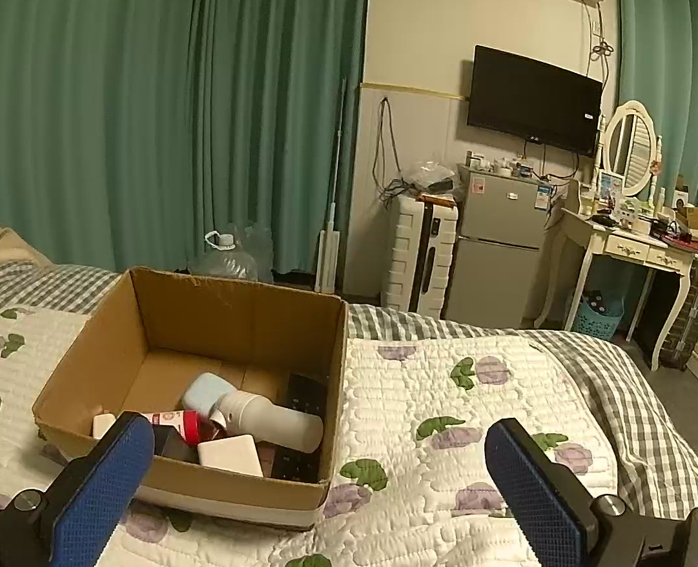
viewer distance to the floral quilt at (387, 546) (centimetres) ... 23.3
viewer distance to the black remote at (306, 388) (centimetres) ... 37.3
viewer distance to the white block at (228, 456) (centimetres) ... 28.6
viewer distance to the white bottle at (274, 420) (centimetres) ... 30.8
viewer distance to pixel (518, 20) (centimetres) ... 161.3
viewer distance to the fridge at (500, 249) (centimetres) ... 168.1
